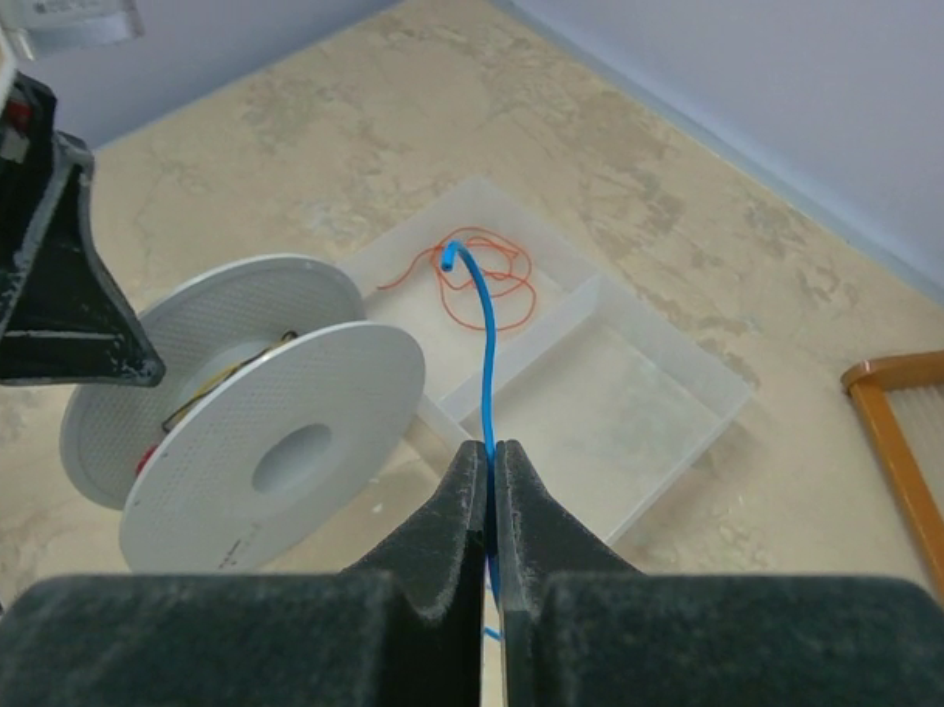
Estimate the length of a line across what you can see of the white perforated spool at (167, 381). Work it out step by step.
Physical span ≈ 17.1 cm
Edge pixels: (63, 463), (320, 262)
Apparent span = √((320 − 63)² + (463 − 262)²) = 326 px
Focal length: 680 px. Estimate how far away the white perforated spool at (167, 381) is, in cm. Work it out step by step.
Distance = focal length × physical span / apparent span = 680 × 17.1 / 326 = 35.7 cm
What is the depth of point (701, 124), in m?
0.685
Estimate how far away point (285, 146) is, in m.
0.666
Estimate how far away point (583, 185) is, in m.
0.642
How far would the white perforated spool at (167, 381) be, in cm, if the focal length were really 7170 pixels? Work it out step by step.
Distance = focal length × physical span / apparent span = 7170 × 17.1 / 326 = 376.1 cm
